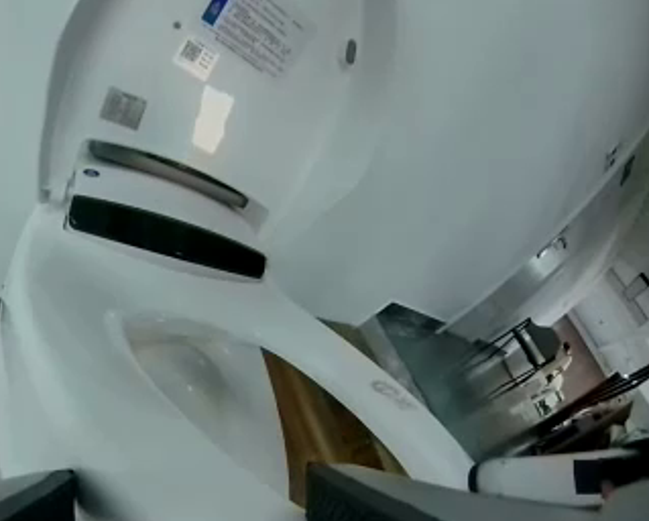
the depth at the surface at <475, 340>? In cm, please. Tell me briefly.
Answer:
Its depth is about 293 cm.
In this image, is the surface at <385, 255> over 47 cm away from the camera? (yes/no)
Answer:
Yes.
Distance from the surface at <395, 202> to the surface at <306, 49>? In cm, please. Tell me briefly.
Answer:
Best guess: 56 cm.
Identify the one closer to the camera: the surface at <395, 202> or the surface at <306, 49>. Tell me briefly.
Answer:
The surface at <306, 49> is closer to the camera.
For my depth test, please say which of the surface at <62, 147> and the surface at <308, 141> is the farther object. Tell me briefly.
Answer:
Looks like the surface at <308, 141>.
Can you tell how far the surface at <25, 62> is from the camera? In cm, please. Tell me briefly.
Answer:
27 cm, roughly.
